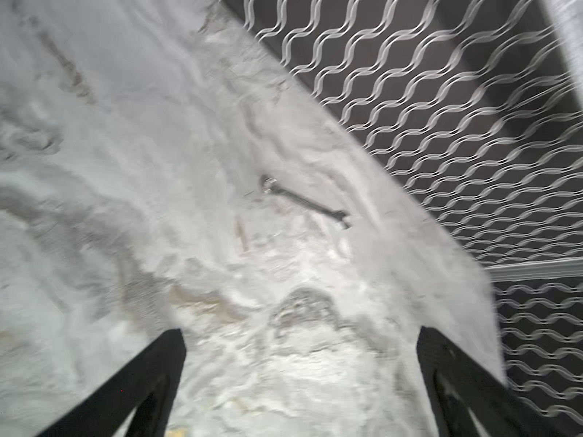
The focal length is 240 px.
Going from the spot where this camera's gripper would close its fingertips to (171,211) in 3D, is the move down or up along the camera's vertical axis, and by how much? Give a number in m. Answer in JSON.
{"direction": "up", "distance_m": 0.053}

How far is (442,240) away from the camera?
0.640 m

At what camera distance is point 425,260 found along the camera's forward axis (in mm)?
558

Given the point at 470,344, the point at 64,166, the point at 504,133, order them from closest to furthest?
1. the point at 64,166
2. the point at 504,133
3. the point at 470,344

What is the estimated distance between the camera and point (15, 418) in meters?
0.183

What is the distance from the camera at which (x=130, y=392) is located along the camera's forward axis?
7.3 cm

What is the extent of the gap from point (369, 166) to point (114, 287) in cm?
46.3

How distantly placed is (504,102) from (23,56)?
645 millimetres

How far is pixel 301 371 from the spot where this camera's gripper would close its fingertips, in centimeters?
25.2

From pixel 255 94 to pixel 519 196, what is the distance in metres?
0.632

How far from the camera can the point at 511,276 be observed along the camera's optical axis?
0.768 meters

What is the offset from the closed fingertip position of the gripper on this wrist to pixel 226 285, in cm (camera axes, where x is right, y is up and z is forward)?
(-7.6, -2.4, 18.6)

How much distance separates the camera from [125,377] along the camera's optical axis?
7.8 centimetres

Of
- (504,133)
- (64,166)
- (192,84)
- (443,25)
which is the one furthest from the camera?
(504,133)

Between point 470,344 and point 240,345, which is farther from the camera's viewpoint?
point 470,344

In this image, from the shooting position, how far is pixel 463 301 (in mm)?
623

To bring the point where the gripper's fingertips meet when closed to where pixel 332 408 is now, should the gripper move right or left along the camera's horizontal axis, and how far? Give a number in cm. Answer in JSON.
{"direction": "right", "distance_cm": 5.0}

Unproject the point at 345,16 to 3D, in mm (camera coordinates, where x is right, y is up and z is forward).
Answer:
(87, 302, 371)

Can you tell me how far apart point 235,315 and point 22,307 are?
16.6 centimetres

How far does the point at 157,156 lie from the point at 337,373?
1.123 ft

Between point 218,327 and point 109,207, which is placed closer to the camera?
point 109,207

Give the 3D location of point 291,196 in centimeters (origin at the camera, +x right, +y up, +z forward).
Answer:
(0.0, 3.3, 36.8)

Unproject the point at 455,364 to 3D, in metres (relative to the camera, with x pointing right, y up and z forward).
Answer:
(0.049, -0.041, 0.074)

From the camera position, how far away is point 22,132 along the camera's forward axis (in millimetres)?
214

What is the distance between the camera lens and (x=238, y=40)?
1.243 ft

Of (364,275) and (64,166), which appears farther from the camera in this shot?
(364,275)
